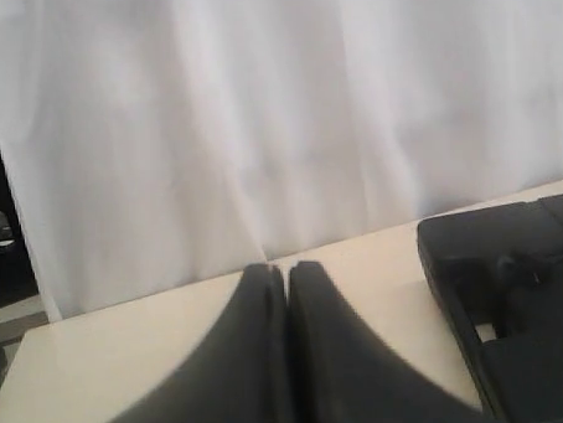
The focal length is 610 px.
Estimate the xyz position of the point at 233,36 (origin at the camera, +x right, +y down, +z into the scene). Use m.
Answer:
(-0.049, -0.180, 0.619)

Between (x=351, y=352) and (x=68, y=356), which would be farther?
(x=68, y=356)

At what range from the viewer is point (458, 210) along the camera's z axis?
74.2 centimetres

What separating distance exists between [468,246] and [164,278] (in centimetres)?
35.1

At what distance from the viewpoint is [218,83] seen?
62.9 centimetres

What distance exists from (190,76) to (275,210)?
18.3cm

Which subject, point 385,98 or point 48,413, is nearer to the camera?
point 48,413

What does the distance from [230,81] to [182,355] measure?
0.278 meters

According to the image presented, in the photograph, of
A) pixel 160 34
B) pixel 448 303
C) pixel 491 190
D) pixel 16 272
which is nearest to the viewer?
pixel 448 303

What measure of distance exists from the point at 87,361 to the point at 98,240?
0.135 meters

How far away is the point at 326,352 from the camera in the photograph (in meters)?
0.082

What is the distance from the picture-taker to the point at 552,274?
0.461m

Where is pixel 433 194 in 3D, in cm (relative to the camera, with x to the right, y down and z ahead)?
(18.4, -2.1, 73.8)

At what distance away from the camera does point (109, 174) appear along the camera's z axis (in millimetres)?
651

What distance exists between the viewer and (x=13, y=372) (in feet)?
2.035

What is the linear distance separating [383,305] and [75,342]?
32.1 cm

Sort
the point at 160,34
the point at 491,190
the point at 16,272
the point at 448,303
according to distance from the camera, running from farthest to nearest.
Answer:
the point at 16,272, the point at 491,190, the point at 160,34, the point at 448,303

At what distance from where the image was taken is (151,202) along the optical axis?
668mm

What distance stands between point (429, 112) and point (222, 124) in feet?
0.787

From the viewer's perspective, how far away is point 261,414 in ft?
0.219

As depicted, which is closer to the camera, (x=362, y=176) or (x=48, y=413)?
(x=48, y=413)

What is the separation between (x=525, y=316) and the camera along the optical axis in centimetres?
42.9

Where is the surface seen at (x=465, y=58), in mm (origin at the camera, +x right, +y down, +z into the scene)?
(206, -171, 676)
